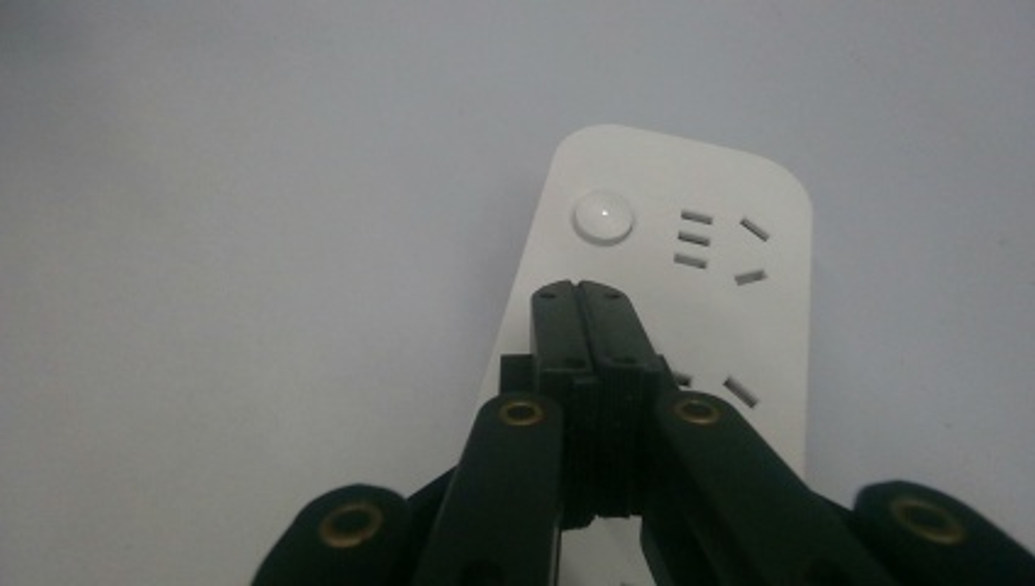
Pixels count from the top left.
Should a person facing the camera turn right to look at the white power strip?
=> no
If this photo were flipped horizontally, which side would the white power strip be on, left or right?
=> left
